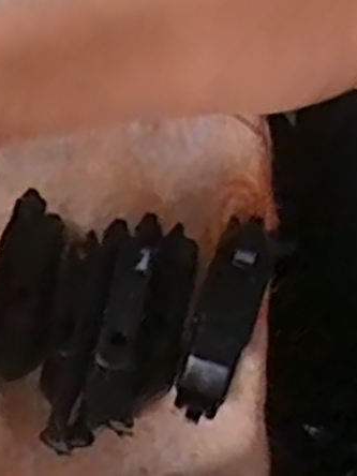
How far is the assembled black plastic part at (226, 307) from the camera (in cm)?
30.2
